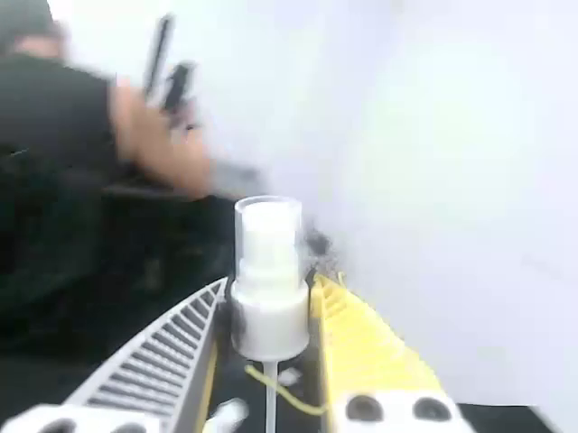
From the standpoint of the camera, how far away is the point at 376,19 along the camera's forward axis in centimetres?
143.6

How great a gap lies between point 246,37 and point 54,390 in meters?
1.397

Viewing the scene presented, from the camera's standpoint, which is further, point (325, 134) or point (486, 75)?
point (325, 134)

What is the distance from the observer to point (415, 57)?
1.173 m

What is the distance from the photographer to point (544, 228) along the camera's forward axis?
770mm

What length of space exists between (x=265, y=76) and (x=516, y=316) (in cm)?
120.7

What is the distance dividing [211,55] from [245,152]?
0.389 m

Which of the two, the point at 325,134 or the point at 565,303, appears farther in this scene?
the point at 325,134

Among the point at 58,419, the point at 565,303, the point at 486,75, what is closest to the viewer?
the point at 58,419

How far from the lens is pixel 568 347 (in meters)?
0.697

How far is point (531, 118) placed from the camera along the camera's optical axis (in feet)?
2.721

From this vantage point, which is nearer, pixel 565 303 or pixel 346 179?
pixel 565 303

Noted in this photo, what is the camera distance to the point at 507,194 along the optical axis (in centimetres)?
85.2

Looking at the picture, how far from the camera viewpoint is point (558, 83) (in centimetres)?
78.7

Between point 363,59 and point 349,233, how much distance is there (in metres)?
0.647

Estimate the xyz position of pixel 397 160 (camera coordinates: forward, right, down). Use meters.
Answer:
(1.191, 0.346, -0.145)

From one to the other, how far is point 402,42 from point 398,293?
0.738 m

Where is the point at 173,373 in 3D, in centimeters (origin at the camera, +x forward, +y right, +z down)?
(8.7, -2.2, 3.4)

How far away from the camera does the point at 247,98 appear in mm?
1631

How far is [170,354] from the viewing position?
92 millimetres

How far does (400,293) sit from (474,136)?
1.428 ft

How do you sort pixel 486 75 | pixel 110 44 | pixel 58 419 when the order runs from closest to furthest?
pixel 58 419
pixel 486 75
pixel 110 44

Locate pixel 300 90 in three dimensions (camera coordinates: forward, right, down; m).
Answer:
(1.622, 0.086, -0.472)
